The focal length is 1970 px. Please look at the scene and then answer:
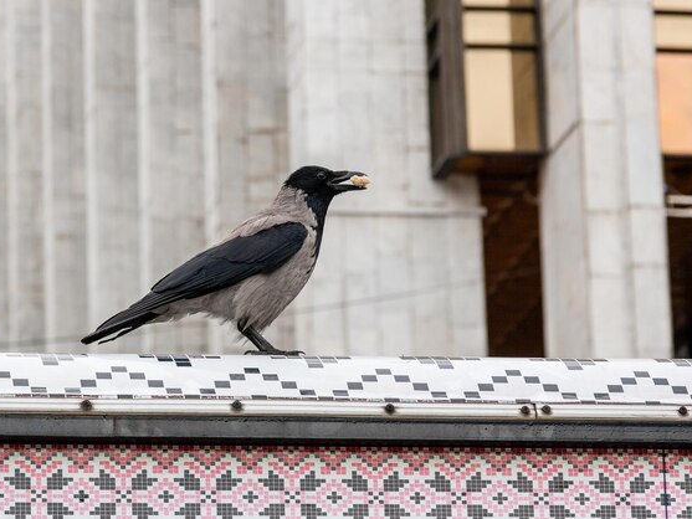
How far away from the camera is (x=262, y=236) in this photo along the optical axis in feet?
22.9

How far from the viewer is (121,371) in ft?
14.8

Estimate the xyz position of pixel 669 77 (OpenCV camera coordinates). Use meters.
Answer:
(4.46, -2.51, 27.24)

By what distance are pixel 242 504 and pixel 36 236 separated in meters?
44.4

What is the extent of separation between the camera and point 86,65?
131ft

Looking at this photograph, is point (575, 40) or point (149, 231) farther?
point (149, 231)

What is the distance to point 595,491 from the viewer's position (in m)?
4.66

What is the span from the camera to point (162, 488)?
4467 mm

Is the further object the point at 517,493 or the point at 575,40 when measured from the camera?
the point at 575,40

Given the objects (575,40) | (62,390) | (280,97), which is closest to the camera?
(62,390)

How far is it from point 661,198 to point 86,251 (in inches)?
808

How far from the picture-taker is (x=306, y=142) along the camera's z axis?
27.5m

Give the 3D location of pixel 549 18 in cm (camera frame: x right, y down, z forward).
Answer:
(279, -331, 2698)

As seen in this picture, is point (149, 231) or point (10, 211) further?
point (10, 211)

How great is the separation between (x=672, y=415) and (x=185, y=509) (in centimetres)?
119

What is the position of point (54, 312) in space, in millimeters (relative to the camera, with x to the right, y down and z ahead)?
(-6362, 1151, 42908)

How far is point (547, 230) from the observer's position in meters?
27.4

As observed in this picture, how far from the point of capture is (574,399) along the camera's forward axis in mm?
4690

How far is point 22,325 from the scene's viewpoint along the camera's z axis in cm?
4671

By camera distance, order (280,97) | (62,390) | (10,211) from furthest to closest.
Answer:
(10,211) → (280,97) → (62,390)

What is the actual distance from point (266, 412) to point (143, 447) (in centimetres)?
29

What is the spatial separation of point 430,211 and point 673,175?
3.51 metres

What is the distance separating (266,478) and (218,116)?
26.6m
